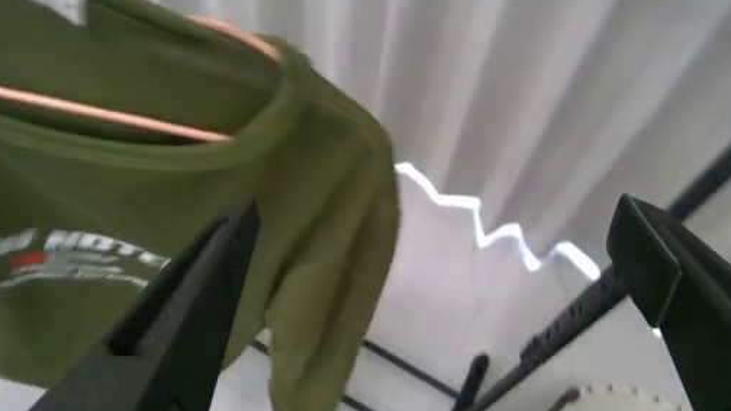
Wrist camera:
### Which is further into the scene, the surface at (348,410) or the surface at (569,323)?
the surface at (348,410)

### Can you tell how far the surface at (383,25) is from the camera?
roughly 120.1 centimeters

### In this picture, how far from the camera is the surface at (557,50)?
roughly 99.3 centimeters

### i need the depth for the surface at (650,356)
roughly 122.0 centimeters

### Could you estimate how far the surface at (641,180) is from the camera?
roughly 107.8 centimeters

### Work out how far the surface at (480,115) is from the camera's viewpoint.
roughly 121.6 centimeters

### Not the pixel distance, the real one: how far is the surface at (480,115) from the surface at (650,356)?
roughly 81.0 centimeters

